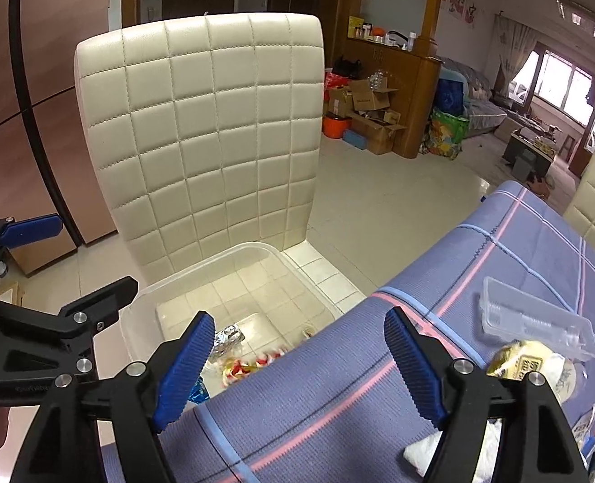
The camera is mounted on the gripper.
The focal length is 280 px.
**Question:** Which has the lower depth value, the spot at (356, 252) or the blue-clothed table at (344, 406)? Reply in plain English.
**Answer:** The blue-clothed table at (344, 406), it seems.

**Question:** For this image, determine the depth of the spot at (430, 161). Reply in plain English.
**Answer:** That's 213.5 centimeters.

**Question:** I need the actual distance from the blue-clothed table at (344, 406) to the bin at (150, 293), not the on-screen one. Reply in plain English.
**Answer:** Somewhere around 32.2 centimeters.

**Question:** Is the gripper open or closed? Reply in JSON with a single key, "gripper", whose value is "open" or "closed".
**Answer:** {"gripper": "open"}

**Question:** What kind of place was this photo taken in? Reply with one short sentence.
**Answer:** It was taken indoors in what looks like a home, beside a table covered with a striped cloth.

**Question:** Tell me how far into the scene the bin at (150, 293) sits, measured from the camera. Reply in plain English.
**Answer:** The camera is 35.8 centimeters from the bin at (150, 293).

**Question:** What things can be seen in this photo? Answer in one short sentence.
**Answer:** A cream padded chair, a clear plastic bin with some wrapped items in it, a table with a striped cloth, a clear plastic container, some packets, cardboard boxes and a wooden cabinet are in view.

